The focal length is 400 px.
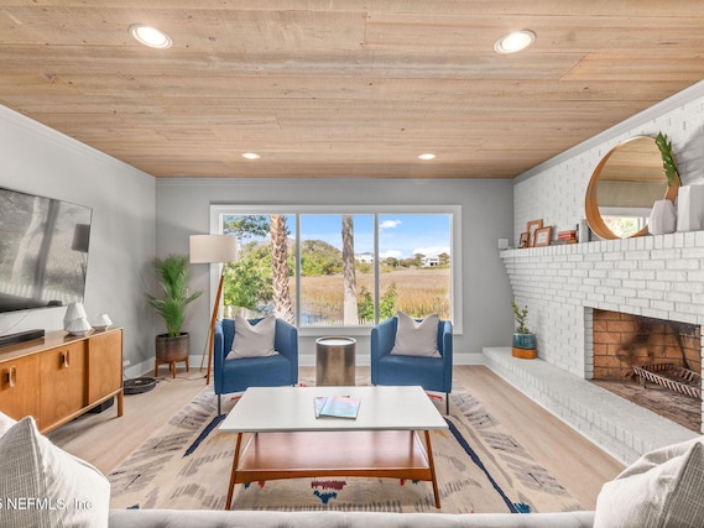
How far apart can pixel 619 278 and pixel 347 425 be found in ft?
8.03

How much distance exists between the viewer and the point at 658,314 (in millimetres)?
2733

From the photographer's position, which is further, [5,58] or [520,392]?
[520,392]

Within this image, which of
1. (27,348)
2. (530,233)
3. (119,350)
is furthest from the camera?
(530,233)

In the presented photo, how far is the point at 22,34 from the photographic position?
6.22 feet

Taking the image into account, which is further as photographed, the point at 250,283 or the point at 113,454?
the point at 250,283

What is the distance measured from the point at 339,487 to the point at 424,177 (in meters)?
3.79

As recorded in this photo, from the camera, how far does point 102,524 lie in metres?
0.90

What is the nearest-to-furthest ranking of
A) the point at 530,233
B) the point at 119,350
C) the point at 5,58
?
the point at 5,58, the point at 119,350, the point at 530,233

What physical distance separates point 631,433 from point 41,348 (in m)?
3.83

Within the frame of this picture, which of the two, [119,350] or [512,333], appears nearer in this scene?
[119,350]

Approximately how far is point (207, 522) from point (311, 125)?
274 centimetres

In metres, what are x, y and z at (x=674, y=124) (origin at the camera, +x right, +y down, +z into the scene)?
(2.21, -0.95, 2.70)

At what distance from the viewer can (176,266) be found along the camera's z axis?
4640mm

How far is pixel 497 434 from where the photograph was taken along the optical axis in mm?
2996

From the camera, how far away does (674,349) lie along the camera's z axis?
3.12 metres

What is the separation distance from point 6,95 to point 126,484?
8.54 feet

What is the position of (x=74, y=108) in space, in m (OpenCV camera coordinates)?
(-1.96, -1.10, 2.80)

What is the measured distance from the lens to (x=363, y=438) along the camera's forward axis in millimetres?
2428

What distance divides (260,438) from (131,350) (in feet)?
9.22

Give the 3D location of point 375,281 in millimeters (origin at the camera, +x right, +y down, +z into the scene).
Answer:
(311, 227, 5218)

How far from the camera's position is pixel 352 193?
511 cm

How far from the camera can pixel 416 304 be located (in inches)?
207
